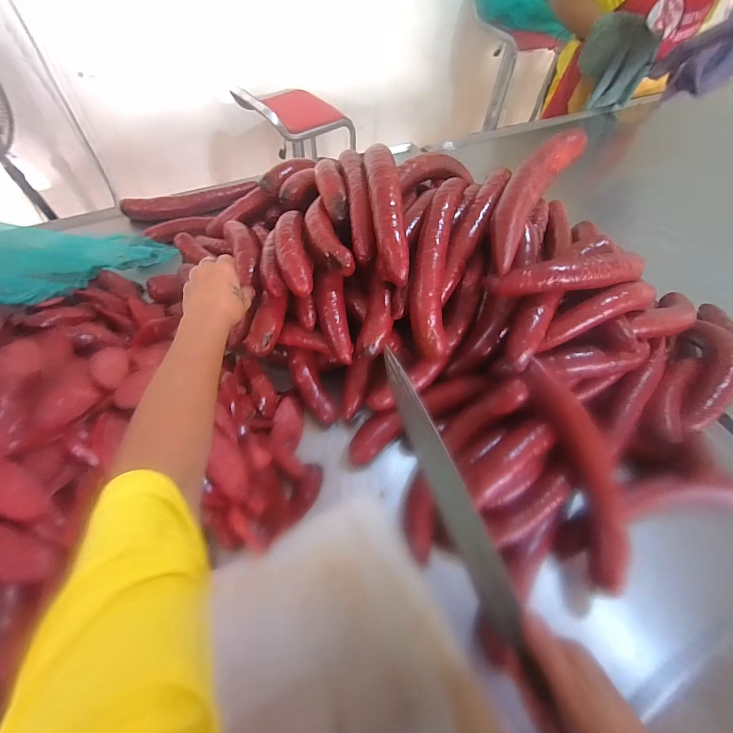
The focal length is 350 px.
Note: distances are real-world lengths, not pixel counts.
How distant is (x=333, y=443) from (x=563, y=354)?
0.327 metres

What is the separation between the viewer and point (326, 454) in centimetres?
49.7

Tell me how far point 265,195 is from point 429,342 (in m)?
0.414

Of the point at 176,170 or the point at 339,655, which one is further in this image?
the point at 176,170

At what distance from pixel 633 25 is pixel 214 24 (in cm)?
158.5

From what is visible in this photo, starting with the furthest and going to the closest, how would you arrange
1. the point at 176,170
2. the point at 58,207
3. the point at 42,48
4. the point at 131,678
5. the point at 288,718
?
the point at 176,170, the point at 58,207, the point at 42,48, the point at 288,718, the point at 131,678

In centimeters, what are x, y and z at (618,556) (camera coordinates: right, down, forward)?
(28.1, 21.2, 39.3)

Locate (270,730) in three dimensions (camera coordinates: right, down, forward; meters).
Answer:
(-0.088, 0.333, 0.322)

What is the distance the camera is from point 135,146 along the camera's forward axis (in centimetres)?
155.2

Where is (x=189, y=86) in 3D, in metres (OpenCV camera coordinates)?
(-0.797, -1.263, 1.586)

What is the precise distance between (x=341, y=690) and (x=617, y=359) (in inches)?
18.72

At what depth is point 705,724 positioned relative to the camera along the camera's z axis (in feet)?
3.313

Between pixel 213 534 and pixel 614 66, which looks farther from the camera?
pixel 614 66

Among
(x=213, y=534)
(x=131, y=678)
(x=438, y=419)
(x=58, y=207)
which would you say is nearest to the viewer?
(x=131, y=678)

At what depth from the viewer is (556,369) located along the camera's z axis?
0.440 m

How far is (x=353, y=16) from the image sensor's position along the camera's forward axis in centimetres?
168.7

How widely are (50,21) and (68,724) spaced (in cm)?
189.8

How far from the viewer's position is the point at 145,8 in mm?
1354

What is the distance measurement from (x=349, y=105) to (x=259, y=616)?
90.71 inches

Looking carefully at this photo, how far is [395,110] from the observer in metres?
2.048

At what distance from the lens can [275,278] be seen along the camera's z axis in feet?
1.491

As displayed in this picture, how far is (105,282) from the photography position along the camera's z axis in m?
0.592

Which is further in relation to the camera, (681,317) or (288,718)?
(681,317)
